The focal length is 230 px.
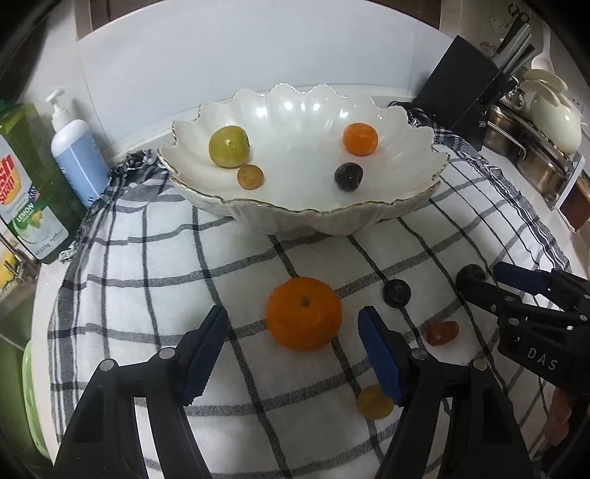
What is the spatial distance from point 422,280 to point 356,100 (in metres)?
0.261

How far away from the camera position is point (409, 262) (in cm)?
17.8

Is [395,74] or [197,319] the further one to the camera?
[395,74]

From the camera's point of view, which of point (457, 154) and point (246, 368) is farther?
point (457, 154)

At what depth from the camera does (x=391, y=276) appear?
171 mm

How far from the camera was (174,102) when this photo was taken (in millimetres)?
238

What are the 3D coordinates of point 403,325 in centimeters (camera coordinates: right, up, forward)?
(8.2, -5.5, 14.6)

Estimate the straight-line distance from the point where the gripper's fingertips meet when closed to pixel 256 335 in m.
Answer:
0.037

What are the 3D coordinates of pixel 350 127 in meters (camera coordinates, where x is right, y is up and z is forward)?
(0.071, 0.152, 0.243)

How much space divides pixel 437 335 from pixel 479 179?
0.301 metres

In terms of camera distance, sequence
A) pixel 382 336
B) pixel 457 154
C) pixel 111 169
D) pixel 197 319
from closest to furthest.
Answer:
pixel 382 336
pixel 197 319
pixel 111 169
pixel 457 154

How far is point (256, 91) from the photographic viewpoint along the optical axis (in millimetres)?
282

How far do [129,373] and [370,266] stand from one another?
6.85 inches

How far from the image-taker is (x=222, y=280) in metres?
0.171

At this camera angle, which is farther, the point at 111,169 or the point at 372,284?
the point at 111,169

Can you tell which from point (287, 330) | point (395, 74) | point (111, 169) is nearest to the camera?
point (287, 330)

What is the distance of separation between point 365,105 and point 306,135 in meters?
0.099

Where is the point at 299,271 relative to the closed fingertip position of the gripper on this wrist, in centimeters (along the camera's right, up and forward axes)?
(0.6, 1.9, 4.4)

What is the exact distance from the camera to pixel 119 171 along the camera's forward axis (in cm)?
23.2

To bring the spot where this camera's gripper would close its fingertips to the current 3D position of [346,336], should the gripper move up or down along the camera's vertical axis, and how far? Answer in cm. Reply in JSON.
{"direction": "down", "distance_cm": 2.4}

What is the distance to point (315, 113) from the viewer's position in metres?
0.287

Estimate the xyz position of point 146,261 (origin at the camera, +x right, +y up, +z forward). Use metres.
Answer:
(-0.136, -0.010, 0.181)

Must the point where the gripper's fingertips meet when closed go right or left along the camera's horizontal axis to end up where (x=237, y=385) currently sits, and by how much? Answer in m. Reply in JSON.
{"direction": "left", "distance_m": 0.035}

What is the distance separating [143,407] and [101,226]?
0.213m

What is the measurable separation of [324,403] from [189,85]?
382 mm

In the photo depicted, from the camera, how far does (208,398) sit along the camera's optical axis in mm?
119

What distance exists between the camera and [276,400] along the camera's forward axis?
12.0 cm
